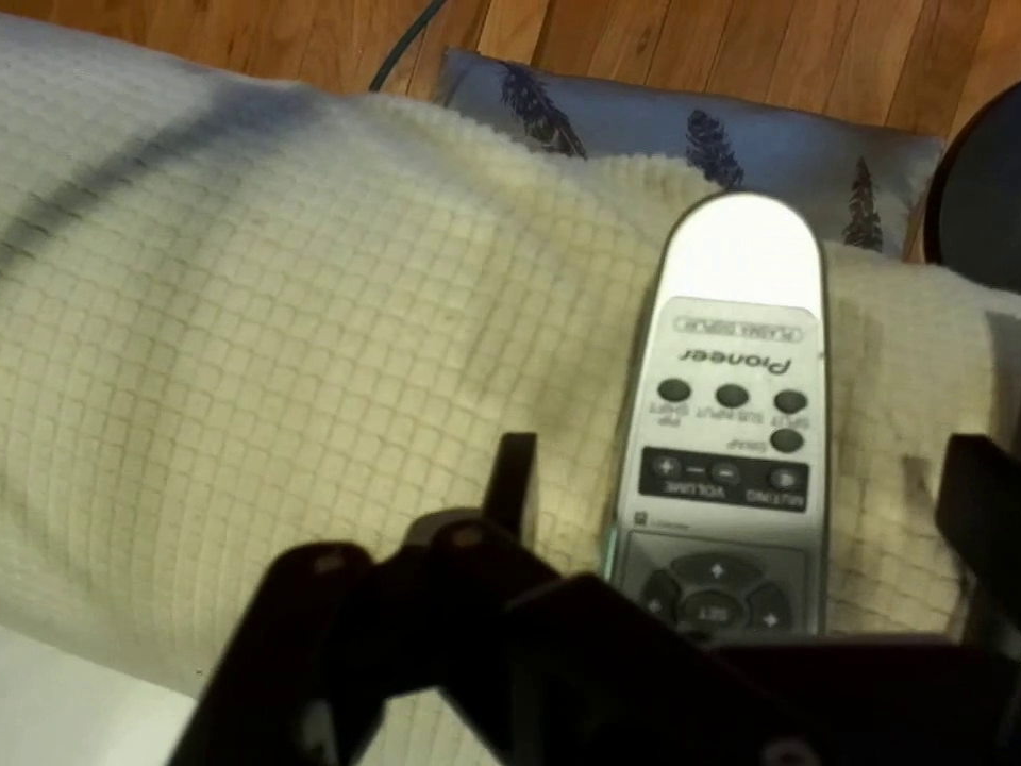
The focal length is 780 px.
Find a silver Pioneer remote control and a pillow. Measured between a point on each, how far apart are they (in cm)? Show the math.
Silver Pioneer remote control: at (718, 535), depth ≈ 16.8 cm
Pillow: at (841, 168), depth ≈ 84.3 cm
Offset in the image plane ≈ 36.2 cm
Depth offset = 84.3 - 16.8 = 67.5 cm
Straight-line distance = √(offset in the image plane² + depth offset²) = √(36.2² + 67.5²) = 76.6 cm
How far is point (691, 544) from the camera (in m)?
0.168
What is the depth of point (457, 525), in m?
0.117
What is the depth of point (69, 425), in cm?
21.2
